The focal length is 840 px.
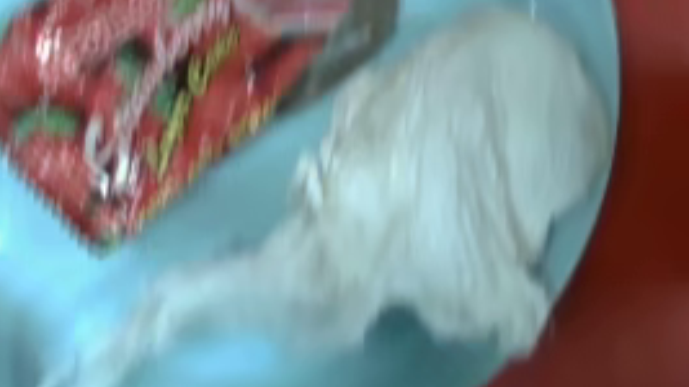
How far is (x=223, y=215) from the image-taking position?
0.684ft

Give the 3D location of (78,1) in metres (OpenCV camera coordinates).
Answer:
(-0.061, -0.044, 0.190)

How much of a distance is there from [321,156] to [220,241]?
0.120ft

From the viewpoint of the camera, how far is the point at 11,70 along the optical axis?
0.618 ft

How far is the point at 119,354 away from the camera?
0.201 m

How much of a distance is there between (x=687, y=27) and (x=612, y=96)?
46mm

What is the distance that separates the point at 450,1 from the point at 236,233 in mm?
82

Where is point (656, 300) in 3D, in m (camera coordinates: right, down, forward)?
(0.087, 0.030, 0.238)

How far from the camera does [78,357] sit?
0.200 m

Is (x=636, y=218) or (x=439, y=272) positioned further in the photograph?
(x=636, y=218)

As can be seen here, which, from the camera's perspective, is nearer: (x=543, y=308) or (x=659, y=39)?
(x=543, y=308)

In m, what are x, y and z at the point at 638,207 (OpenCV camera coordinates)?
(0.082, 0.004, 0.235)

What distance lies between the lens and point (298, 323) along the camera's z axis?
0.636 feet

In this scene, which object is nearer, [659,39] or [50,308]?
[50,308]

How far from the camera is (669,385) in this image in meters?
0.240

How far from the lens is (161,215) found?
20.5 cm

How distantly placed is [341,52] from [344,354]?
0.076 meters

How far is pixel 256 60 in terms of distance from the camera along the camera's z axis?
0.199m

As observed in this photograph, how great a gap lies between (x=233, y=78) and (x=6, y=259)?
0.225 feet

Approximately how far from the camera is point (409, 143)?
18.7cm

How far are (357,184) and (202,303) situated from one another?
0.151ft
